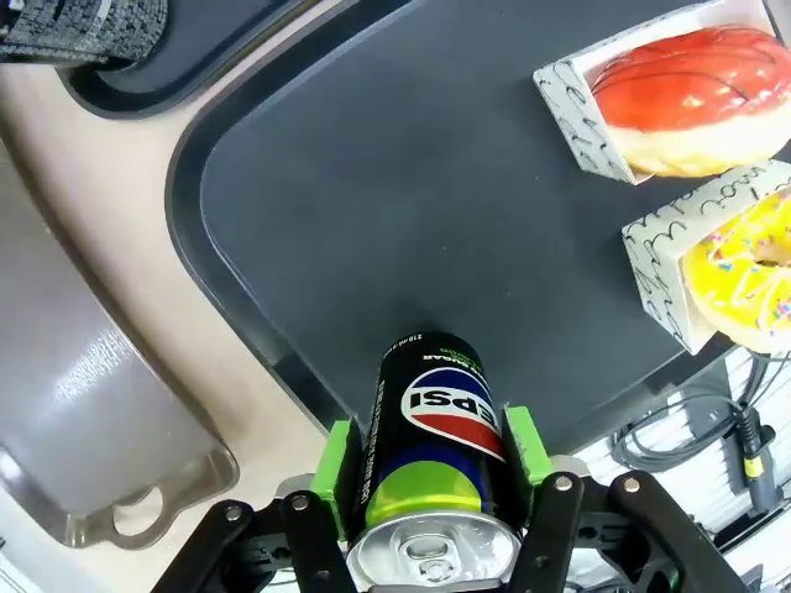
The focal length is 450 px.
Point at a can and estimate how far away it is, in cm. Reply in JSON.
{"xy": [435, 503], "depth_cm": 9.7}
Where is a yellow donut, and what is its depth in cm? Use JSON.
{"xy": [737, 271], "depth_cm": 15.5}
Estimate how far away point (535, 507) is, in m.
0.090
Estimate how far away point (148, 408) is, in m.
0.252
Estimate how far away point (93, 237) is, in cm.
20.7
